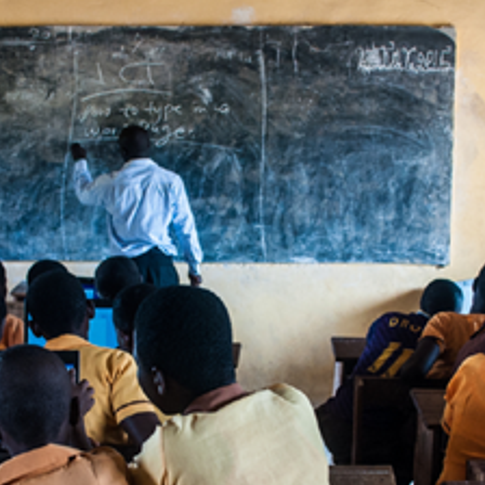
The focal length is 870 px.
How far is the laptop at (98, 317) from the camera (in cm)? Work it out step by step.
Edges: (24, 312), (112, 312)
Physical span ≈ 30.6 cm
Span in pixels = 112 − 24 = 88 px
Distance from the camera = focal length × physical span / span in pixels = 870 × 30.6 / 88 = 302.5 cm
